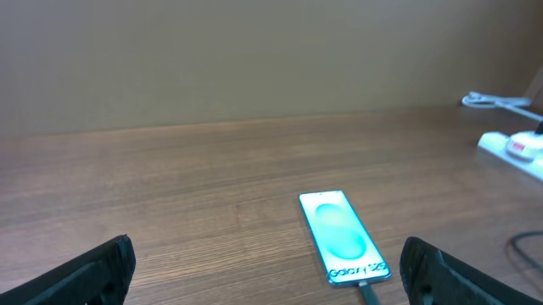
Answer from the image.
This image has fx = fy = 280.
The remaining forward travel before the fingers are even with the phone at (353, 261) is 0.150 metres.
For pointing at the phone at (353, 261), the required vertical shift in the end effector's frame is down.
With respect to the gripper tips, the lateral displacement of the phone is 0.091 metres to the right.
